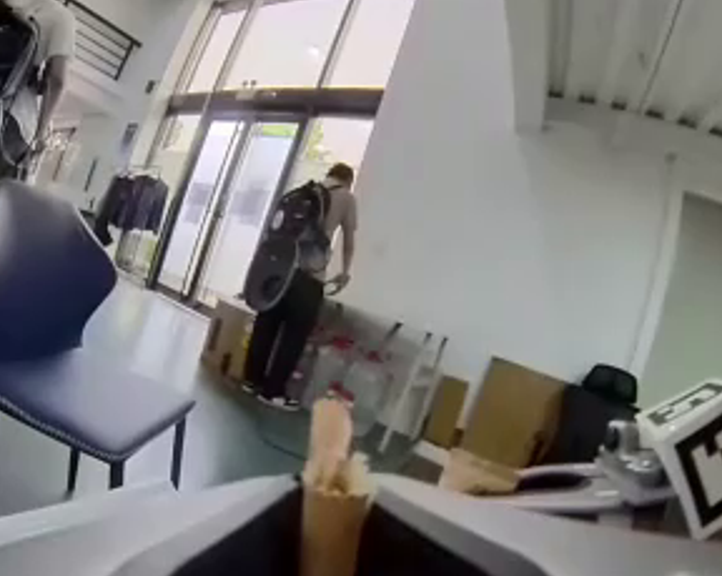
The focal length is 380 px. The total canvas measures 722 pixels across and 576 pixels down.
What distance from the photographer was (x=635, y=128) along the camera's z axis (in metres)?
2.32

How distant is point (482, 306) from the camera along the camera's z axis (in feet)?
8.39

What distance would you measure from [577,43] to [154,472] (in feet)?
9.74

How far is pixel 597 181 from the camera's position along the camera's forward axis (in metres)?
2.39

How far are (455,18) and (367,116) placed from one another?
1.16m

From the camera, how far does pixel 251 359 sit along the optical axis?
2.23 meters

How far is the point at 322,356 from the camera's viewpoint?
2351mm

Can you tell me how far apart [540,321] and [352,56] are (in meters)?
3.05

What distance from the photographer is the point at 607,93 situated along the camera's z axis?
2.20 metres

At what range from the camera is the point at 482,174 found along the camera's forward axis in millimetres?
2667

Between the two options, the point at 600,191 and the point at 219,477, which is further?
the point at 600,191

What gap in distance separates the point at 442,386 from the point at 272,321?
122.7 centimetres

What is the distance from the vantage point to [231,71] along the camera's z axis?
13.348ft

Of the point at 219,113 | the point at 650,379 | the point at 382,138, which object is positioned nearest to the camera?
the point at 650,379

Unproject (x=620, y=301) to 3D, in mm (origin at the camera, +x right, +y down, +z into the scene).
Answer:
(1693, 82, 2267)

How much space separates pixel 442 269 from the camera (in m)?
2.68

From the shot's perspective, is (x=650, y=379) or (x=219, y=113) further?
(x=219, y=113)

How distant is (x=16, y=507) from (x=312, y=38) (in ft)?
14.95

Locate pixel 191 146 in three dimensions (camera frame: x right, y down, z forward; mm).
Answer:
(-1930, -1670, 3977)

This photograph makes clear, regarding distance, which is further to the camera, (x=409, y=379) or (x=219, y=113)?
(x=219, y=113)

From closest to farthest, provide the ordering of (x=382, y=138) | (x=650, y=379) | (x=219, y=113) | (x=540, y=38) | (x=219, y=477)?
1. (x=219, y=477)
2. (x=540, y=38)
3. (x=650, y=379)
4. (x=382, y=138)
5. (x=219, y=113)

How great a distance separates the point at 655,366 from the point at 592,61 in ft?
6.37

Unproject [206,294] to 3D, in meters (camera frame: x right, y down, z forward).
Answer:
(-1.588, 0.061, 3.700)
